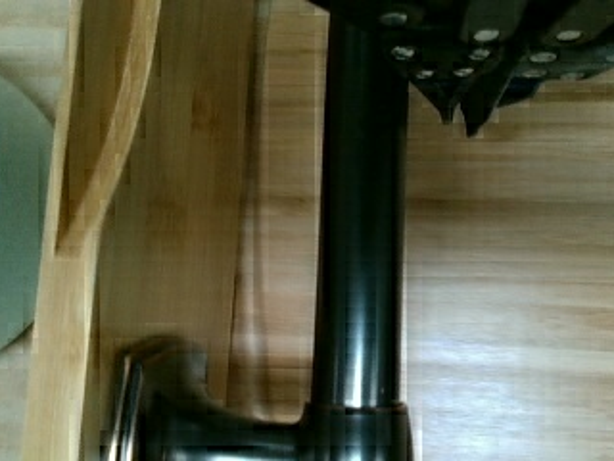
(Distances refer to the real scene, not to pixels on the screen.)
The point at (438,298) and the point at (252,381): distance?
Somewhere around 7.5 centimeters.
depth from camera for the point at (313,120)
22.8 centimeters.
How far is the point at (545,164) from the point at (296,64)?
approx 10.2 centimeters
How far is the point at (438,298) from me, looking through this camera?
Around 21.5 centimeters.
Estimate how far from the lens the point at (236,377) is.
I'd estimate 22.0 centimeters.
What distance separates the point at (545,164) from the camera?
21.4 centimeters, roughly.
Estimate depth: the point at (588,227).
Around 20.9 centimeters.
